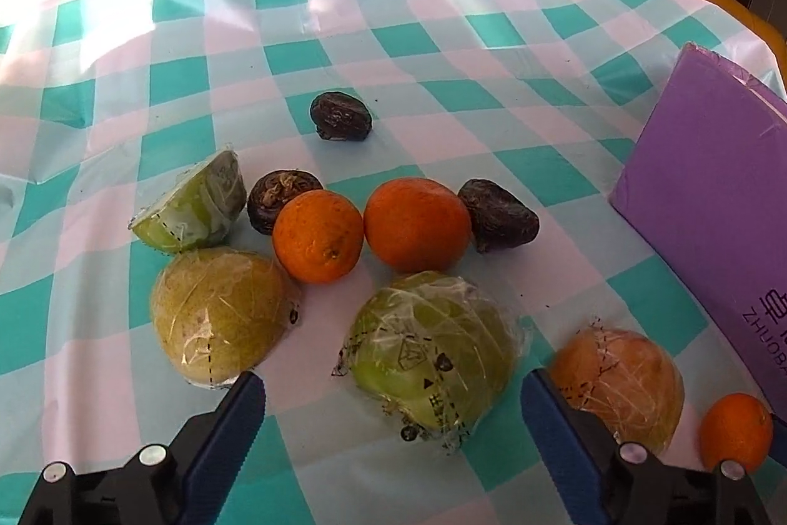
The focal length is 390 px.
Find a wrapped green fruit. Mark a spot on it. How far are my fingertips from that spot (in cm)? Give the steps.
Where the fingertips would meet: at (393, 376), depth ≈ 13.1 cm
Wrapped green fruit: at (434, 353), depth ≈ 11.1 cm
Forward = object depth - fingertip depth = 11.1 - 13.1 = -2.0 cm
Right of the fingertips ≈ 1.2 cm
Down from the fingertips ≈ -1.2 cm
Straight-line distance = √(forward² + right² + down²) = √((-2.0)² + 1.2² + (-1.2)²) = 2.6 cm
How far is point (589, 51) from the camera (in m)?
0.35
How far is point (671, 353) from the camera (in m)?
0.16
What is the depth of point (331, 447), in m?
0.12
